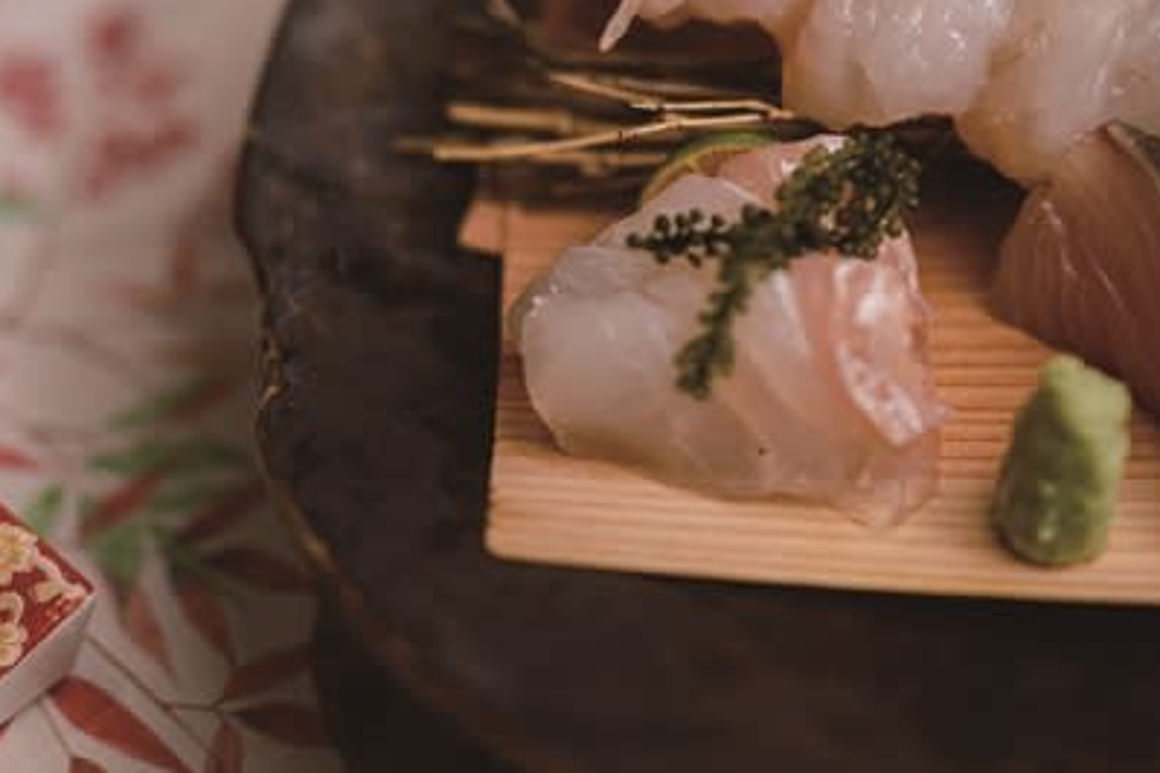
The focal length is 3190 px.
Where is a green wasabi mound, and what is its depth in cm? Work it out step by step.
Location: (1065, 466)
Endpoints: (1042, 562), (1085, 364)
Span in pixels = √((1085 − 1042)² + (562 − 364)²) = 203 px
Actual span ≈ 2.1 cm
Depth = focal length × actual span ÷ span in pixels = 3190 × 2.1 ÷ 203 = 33.0 cm
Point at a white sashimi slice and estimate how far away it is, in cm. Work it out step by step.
Location: (777, 385)
Endpoints: (516, 303), (940, 419)
Span in pixels = √((940 − 516)² + (419 − 303)²) = 440 px
Actual span ≈ 4.7 cm
Depth = focal length × actual span ÷ span in pixels = 3190 × 4.7 ÷ 440 = 34.1 cm
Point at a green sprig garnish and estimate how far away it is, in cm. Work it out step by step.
Location: (780, 236)
Endpoints: (678, 353), (905, 152)
Span in pixels = √((905 − 678)² + (353 − 152)²) = 303 px
Actual span ≈ 3.3 cm
Depth = focal length × actual span ÷ span in pixels = 3190 × 3.3 ÷ 303 = 34.7 cm
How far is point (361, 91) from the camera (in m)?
0.385
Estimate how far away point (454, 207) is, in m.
0.377
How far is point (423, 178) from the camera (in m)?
0.379
